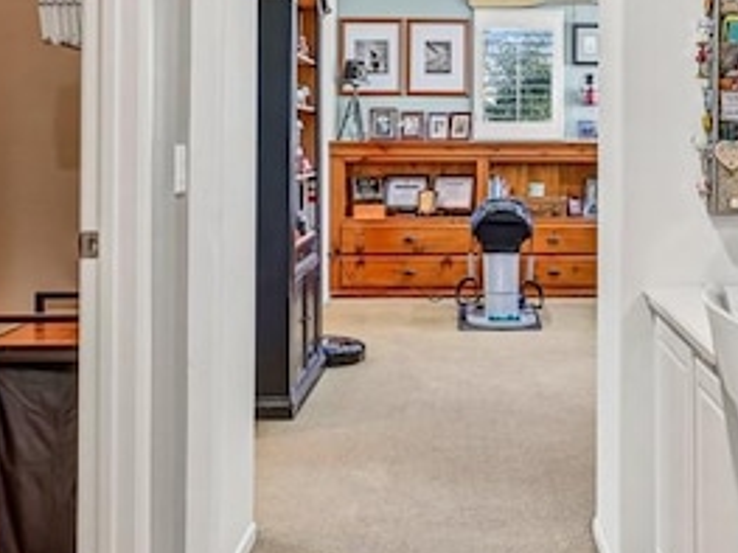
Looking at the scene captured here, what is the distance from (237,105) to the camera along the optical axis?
3.00 metres

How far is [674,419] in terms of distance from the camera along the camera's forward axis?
2539 millimetres

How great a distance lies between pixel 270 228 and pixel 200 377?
6.22ft

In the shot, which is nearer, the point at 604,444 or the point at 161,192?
the point at 161,192

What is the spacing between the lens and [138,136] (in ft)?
7.95

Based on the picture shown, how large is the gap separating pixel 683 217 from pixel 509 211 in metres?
3.67

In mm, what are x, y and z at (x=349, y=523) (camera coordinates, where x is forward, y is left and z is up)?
(3470, 49, -755)

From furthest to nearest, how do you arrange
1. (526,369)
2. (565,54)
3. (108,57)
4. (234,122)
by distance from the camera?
(565,54), (526,369), (234,122), (108,57)

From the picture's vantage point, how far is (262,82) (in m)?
4.67

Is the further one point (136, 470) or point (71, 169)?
point (71, 169)

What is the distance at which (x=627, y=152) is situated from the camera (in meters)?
2.77

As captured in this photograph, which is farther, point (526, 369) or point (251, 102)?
point (526, 369)

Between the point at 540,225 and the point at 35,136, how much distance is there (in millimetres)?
5134

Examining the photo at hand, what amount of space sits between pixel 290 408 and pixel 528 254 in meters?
3.55

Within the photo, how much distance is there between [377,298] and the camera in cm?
791

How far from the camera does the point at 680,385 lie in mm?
2467

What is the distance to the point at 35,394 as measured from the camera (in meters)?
2.82

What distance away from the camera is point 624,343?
9.37 ft

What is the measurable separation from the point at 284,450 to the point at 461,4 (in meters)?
4.76

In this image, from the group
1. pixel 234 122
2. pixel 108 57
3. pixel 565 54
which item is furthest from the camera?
pixel 565 54

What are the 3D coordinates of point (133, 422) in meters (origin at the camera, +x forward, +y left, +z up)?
(2.48, 0.50, -0.31)

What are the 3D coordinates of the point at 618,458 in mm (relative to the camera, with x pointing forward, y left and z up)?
(2889, -670, -485)

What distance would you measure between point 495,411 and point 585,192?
362 centimetres
